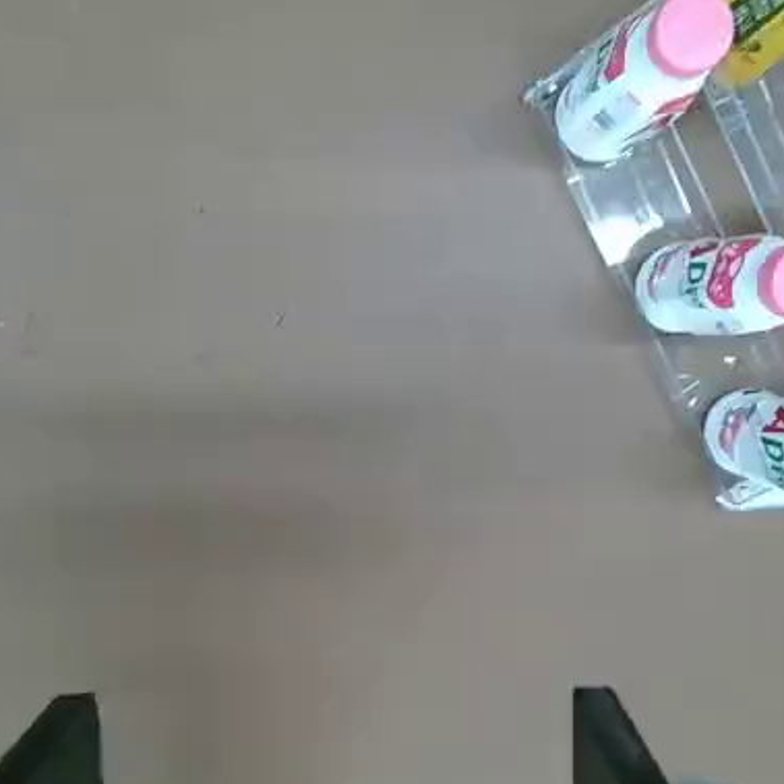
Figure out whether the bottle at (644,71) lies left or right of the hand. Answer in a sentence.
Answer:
I'd say right.
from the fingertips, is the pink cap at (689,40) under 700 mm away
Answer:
yes
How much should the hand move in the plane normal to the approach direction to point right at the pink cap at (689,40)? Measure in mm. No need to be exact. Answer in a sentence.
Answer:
You'd move 158 mm right and 212 mm up.
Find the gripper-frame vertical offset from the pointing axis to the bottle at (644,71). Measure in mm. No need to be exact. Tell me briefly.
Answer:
Roughly 205 mm up.
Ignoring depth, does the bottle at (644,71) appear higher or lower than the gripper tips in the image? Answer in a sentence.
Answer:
The bottle at (644,71) is higher in the image.
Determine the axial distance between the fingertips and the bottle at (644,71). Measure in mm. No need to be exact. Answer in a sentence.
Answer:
The bottle at (644,71) is 295 mm ahead.
